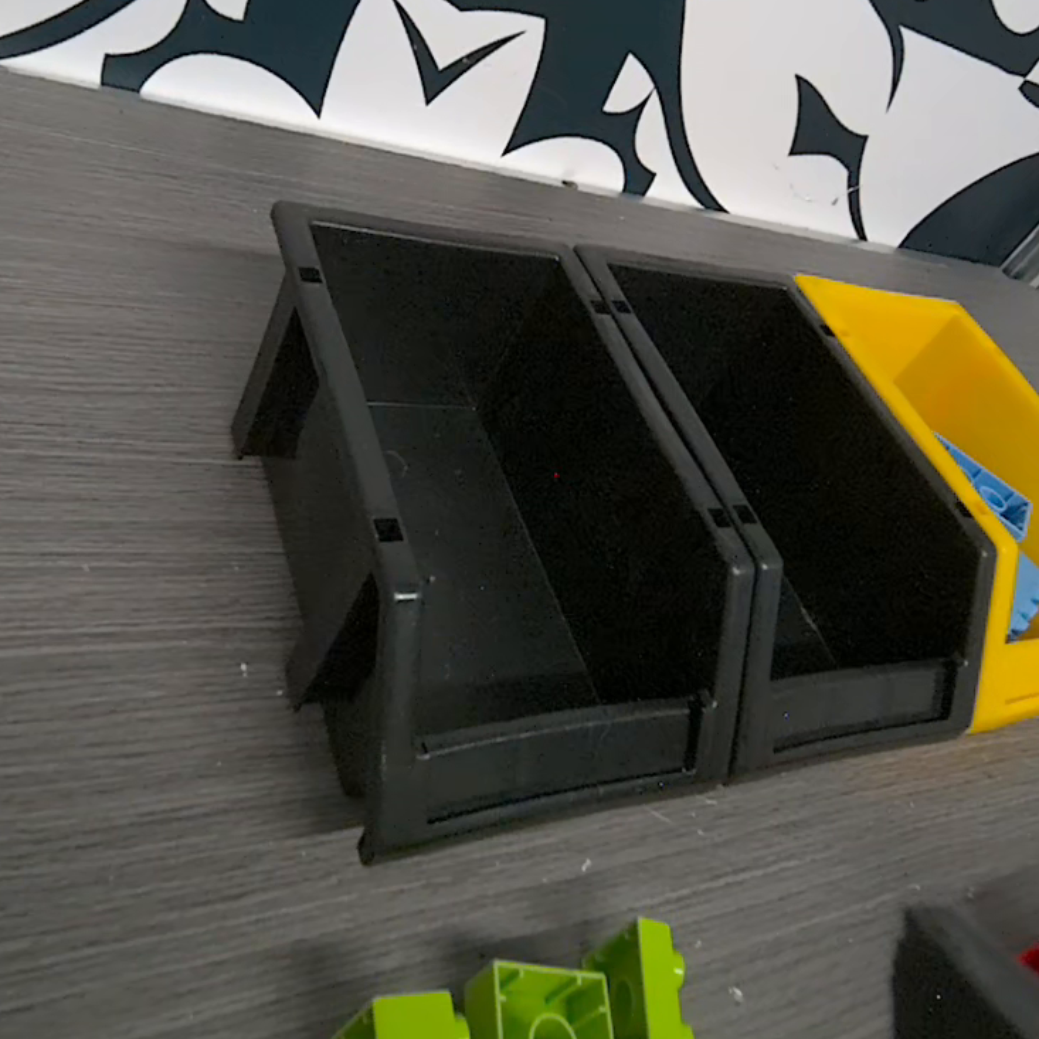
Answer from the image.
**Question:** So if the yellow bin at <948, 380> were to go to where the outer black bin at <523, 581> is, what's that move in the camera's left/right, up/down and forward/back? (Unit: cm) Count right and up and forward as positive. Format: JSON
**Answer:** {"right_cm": -21.9, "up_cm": -7.5, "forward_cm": -11.0}

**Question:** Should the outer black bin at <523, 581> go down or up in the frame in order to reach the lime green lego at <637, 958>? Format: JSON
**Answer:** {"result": "down"}

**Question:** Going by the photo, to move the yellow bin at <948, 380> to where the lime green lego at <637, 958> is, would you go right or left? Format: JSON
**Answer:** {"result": "left"}

